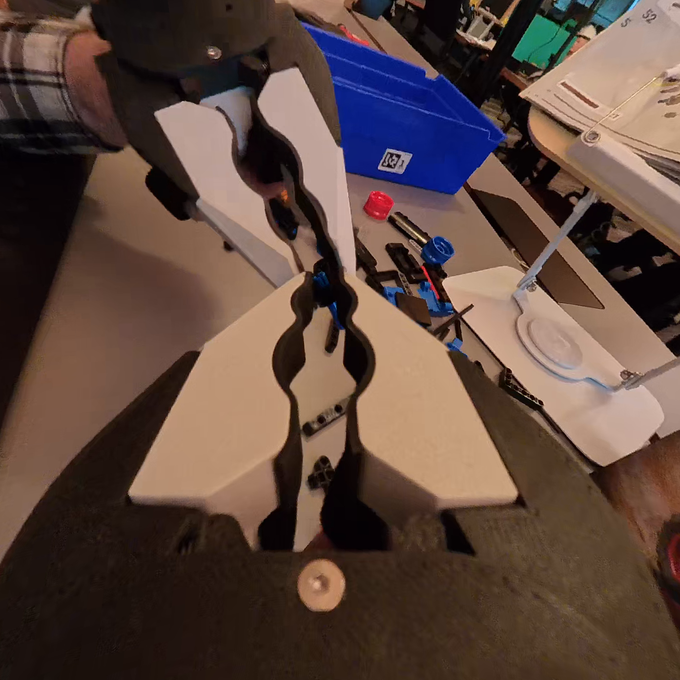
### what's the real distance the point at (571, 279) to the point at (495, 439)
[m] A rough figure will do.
0.57 m

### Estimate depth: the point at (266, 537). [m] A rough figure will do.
0.21 m

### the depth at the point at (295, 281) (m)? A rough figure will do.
0.12 m

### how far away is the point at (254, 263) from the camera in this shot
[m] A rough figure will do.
0.16 m

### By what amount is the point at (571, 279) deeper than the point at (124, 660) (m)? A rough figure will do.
0.51 m

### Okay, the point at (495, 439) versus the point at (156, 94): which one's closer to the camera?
The point at (495, 439)

